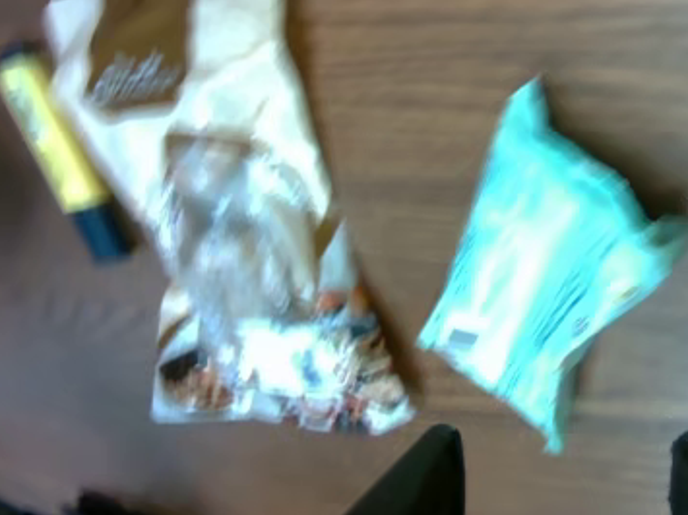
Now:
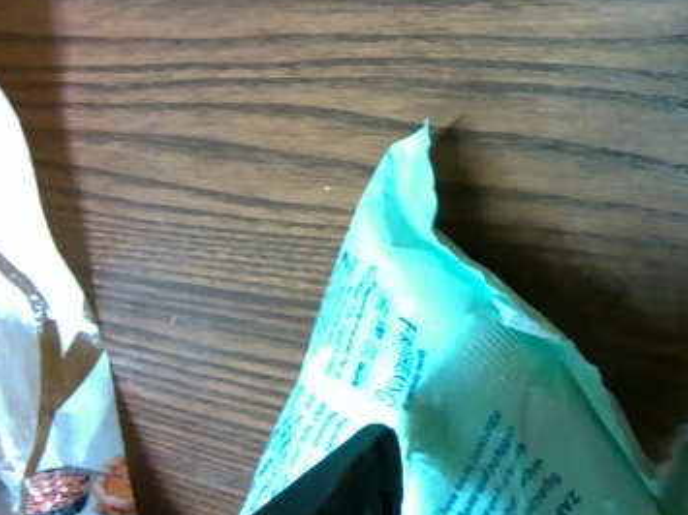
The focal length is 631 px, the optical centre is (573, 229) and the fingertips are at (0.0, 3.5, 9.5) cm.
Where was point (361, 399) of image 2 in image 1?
[509, 221]
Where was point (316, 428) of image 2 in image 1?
[486, 239]
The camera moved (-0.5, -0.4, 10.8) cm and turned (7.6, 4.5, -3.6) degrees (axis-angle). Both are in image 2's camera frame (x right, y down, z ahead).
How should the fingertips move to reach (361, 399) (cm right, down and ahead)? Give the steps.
Same point in image 1: (509, 221)
Lens distortion: small
Without the rotation = (509, 221) rotated by (-7.6, -4.5, 3.6) degrees = (456, 300)
Shift in y = 300 - 399 = -99 px
Pixels from centre = 300 - 229 = 71 px
Depth = (focal length × move down - pixels from centre × move ahead) / shift = (631 × (-0.4) - 71 × 10.8) / (-99) = (-252.4 - 766.8) / (-99) = -1019.2 / (-99) = 10.3 cm
Right of the camera = (x - centre x) × depth / focal length = (361 - 573) × 10.3 / 631 = -3.5 cm
Down from the camera = (y - centre y) × depth / focal length = (399 - 229) × 10.3 / 631 = 2.8 cm
Offset = (right, down, depth) - fingertips = (-3.5, 2.8, 10.3) - (0.0, 3.5, 9.5) = (-3.5, -0.7, 0.8) cm
Would the fingertips close on that exact spot? maybe
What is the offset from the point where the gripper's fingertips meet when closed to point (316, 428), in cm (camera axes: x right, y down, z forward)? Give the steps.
Same point in image 1: (486, 239)
Lens distortion: small
Without the rotation = (486, 239) rotated by (-7.6, -4.5, 3.6) degrees = (430, 317)
Shift in x = 430 - 316 = 114 px
Pixels from centre = 430 - 573 = -143 px
Depth = (focal length × move right - pixels from centre × move ahead) / shift = (631 × (-0.5) - (-143) × 10.8) / 114 = (-315.5 - (-1544.4)) / 114 = 1228.9 / 114 = 10.8 cm
Right of the camera = (x - centre x) × depth / focal length = (316 - 573) × 10.8 / 631 = -4.4 cm
Down from the camera = (y - centre y) × depth / focal length = (428 - 229) × 10.8 / 631 = 3.4 cm
Offset = (right, down, depth) - fingertips = (-4.4, 3.4, 10.8) - (0.0, 3.5, 9.5) = (-4.4, -0.1, 1.3) cm
Would the fingertips close on that exact spot? maybe
